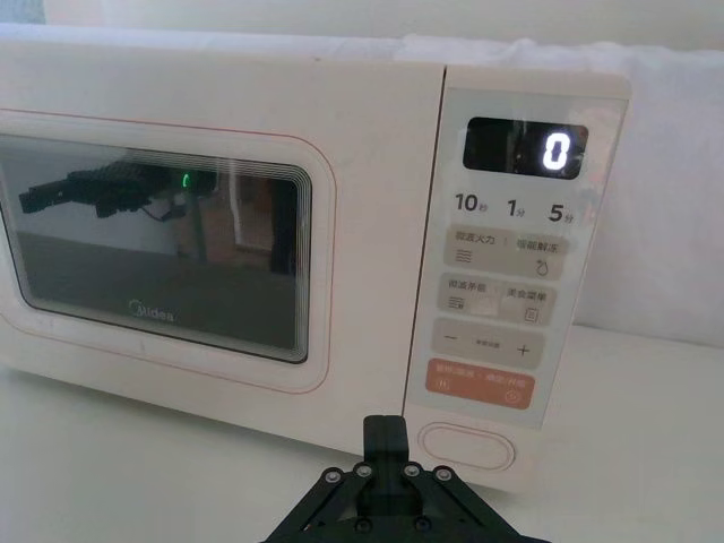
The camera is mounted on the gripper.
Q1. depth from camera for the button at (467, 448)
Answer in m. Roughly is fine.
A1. About 0.27m.

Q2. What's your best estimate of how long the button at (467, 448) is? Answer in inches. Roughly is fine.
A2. About 2in.

